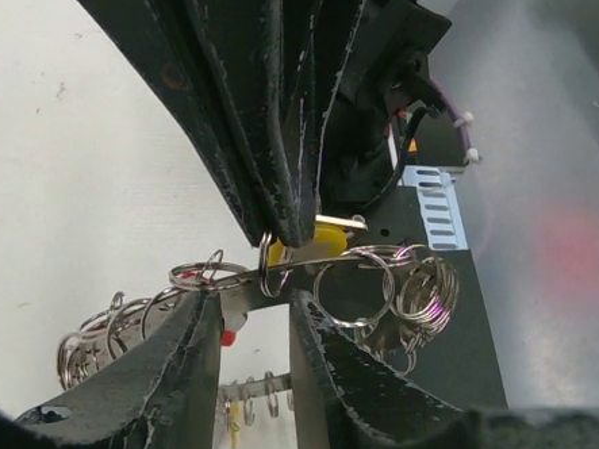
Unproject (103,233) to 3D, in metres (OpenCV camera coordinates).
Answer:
(-0.131, 0.006, 0.382)

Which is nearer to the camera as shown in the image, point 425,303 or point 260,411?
point 425,303

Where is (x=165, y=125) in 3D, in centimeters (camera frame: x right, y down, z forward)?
(-10.0, -7.4, 43.4)

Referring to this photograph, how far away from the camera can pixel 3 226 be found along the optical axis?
1.222 ft

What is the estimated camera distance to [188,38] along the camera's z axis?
0.11 metres

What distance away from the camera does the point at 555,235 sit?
444 millimetres

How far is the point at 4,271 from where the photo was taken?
358 millimetres

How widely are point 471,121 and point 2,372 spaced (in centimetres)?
38.0

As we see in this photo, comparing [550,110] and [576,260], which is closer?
[576,260]

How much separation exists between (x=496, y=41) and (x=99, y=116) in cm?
35.7

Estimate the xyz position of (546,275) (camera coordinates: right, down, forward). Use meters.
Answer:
(0.174, 0.036, 0.425)

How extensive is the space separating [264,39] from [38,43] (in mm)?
417

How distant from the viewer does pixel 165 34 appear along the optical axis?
4.14 inches

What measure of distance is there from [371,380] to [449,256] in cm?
33.9

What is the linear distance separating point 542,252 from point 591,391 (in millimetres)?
101

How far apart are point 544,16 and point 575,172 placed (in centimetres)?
18.2

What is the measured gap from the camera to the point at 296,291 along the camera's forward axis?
15.1 centimetres

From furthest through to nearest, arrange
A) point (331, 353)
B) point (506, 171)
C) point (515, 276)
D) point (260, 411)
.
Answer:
point (506, 171)
point (515, 276)
point (260, 411)
point (331, 353)

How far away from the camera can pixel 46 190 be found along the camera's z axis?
1.284 ft

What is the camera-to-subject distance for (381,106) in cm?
35.8

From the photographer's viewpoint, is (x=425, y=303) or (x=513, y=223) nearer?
(x=425, y=303)

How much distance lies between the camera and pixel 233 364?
35.3 centimetres

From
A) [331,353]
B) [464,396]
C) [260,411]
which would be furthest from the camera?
[464,396]
